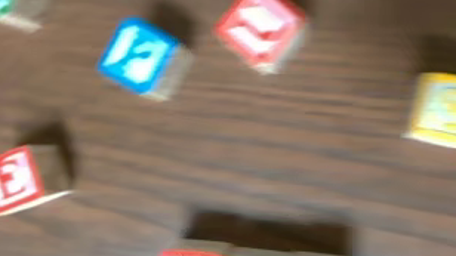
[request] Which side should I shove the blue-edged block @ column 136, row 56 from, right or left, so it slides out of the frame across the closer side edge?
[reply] right
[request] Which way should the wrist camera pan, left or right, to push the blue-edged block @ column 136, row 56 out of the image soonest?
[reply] right
